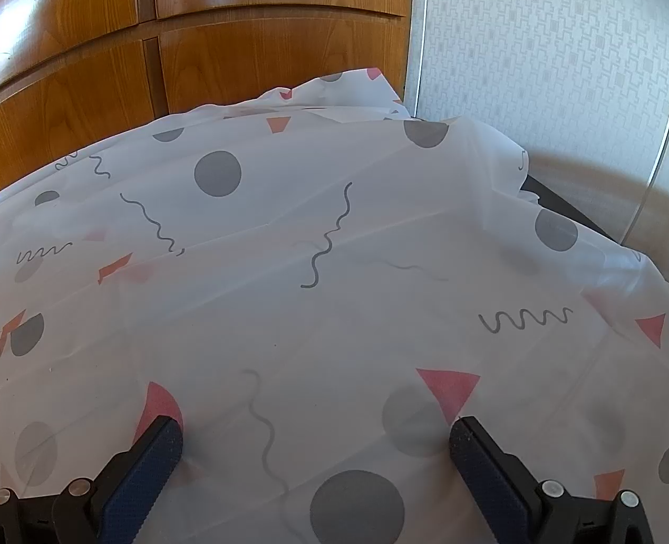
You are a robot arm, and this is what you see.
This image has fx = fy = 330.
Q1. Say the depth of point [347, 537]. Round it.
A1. 7 cm.

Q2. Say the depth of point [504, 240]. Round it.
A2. 19 cm.

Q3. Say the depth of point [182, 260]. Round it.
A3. 17 cm.

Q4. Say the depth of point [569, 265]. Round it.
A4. 17 cm.

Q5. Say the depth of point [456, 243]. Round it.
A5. 19 cm.

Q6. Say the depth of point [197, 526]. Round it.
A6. 7 cm.

